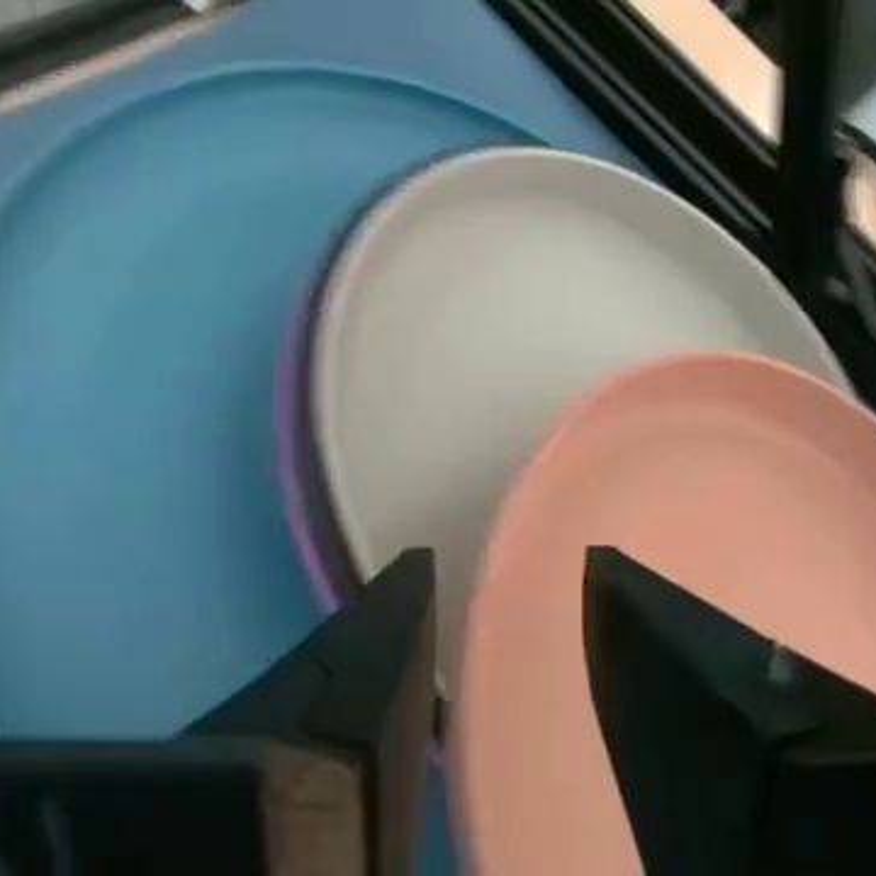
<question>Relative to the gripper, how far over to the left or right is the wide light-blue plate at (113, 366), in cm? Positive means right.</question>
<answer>-8.3</answer>
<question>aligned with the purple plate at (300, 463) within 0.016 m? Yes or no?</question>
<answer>no</answer>
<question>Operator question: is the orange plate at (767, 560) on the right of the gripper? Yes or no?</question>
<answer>yes</answer>
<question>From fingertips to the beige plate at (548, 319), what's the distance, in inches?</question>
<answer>4.9</answer>
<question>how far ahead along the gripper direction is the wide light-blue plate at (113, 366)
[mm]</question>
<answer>76</answer>
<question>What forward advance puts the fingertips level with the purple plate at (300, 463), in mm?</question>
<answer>51</answer>
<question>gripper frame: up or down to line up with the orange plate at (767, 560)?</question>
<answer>down</answer>
